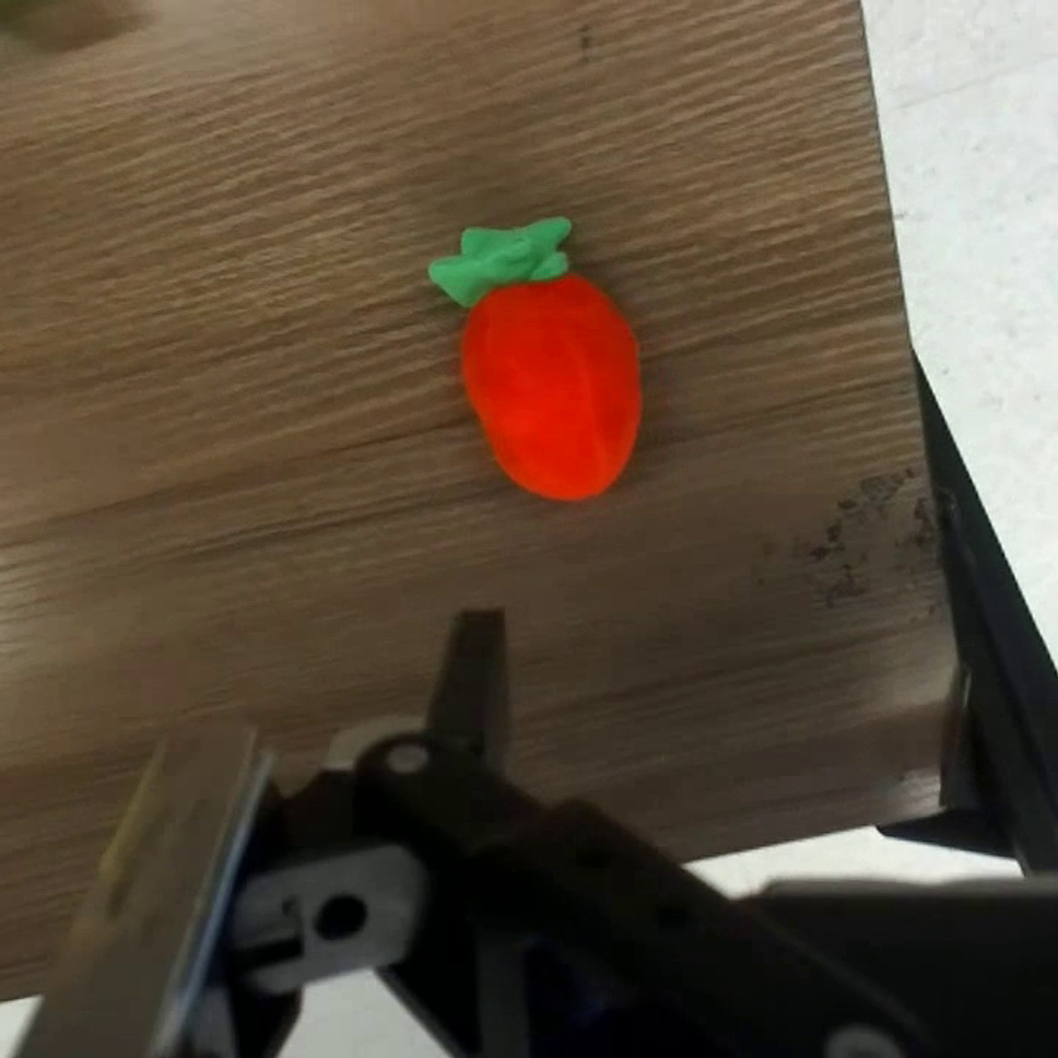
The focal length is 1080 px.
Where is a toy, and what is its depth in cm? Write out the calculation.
Position in the image: (554, 388)
Edge pixels: (507, 228), (591, 496)
Apparent size = sqrt((591 - 507)**2 + (496 - 228)**2) = 281 px
Actual size ~ 7.5 cm
Depth = focal length * actual size / apparent size = 1080 * 7.5 / 281 = 28.8 cm
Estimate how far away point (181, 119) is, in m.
0.28
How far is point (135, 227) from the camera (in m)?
0.29
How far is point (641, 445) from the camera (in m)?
0.32
